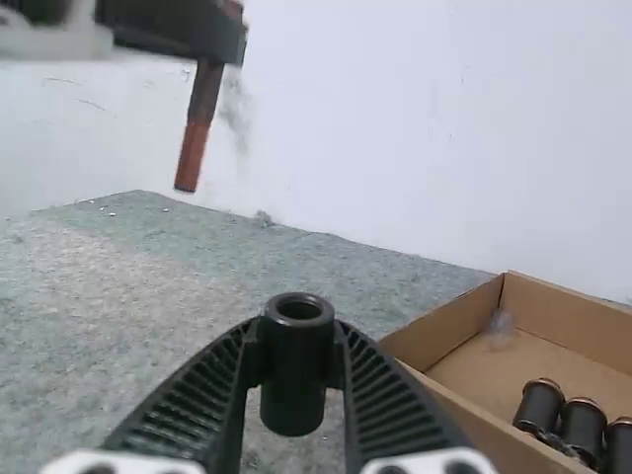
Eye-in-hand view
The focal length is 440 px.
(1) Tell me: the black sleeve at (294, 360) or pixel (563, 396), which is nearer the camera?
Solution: black sleeve at (294, 360)
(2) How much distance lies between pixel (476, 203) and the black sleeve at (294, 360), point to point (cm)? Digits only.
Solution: 36.6
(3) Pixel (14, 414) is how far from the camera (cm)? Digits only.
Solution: 23.3
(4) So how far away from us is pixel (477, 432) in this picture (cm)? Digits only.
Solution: 17.9
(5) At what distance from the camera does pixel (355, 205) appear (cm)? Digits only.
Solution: 50.8
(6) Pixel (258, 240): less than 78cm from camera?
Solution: yes
